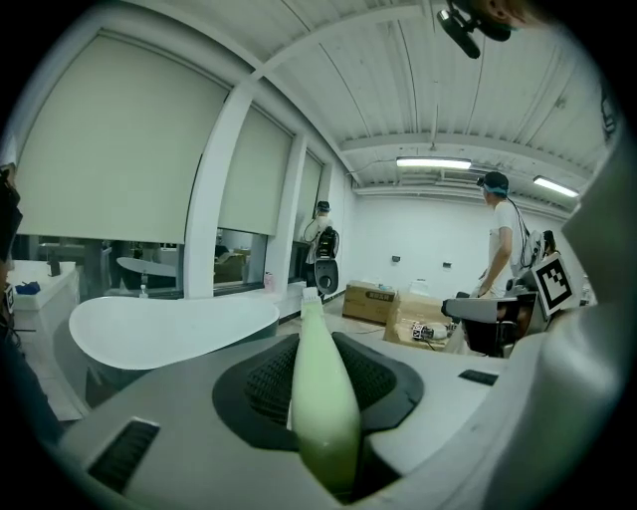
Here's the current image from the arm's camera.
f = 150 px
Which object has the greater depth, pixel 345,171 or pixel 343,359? The more distant is pixel 345,171.
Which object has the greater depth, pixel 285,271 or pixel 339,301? The more distant is pixel 339,301.
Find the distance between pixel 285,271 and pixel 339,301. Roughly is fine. ~170 cm
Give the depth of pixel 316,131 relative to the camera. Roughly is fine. About 191 cm from the camera.
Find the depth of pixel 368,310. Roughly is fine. That's 220 cm.
